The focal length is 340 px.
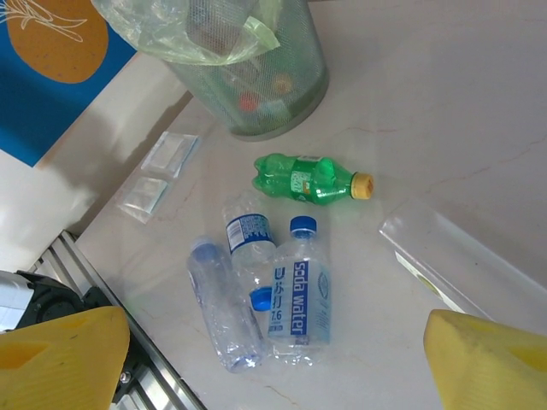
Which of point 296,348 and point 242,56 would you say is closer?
point 296,348

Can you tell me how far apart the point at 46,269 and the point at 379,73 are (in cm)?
72.1

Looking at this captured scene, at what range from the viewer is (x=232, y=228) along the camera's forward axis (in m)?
0.42

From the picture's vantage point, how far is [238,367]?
35.3cm

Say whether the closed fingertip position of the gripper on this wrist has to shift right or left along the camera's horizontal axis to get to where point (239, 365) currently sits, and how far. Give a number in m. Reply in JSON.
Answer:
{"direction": "left", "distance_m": 0.035}

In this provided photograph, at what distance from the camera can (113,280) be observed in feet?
1.84

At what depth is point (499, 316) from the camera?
0.849ft

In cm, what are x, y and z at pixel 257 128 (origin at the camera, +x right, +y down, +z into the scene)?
(-2.3, -12.3, 53.9)

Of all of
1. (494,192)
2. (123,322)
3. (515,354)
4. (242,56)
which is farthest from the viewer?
(242,56)

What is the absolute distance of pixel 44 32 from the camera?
0.57 metres

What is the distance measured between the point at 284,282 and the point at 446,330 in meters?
0.28

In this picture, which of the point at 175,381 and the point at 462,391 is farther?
the point at 175,381

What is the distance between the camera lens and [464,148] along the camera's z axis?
0.40 m

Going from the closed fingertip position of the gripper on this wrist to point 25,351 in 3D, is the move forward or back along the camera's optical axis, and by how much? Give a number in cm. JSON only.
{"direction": "back", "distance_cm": 2.2}

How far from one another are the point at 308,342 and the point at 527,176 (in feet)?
0.94

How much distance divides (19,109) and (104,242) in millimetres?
273

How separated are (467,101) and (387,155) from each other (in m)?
0.12

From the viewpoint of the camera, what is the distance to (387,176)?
1.393ft

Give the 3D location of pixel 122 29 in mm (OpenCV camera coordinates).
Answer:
(-165, -195, 368)

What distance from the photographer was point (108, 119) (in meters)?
0.69

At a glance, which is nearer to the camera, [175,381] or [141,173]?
[175,381]

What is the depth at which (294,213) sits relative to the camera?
46.1 cm

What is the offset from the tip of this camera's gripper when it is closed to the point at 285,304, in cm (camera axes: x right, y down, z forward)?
(1.2, 6.7, 24.5)

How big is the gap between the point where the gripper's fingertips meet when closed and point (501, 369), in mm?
52

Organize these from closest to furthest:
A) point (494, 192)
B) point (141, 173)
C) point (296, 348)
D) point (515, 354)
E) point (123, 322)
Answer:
1. point (515, 354)
2. point (123, 322)
3. point (296, 348)
4. point (494, 192)
5. point (141, 173)

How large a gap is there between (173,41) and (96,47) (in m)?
0.36

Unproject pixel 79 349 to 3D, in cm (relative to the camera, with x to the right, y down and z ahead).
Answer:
(-4.2, 3.2, 7.3)
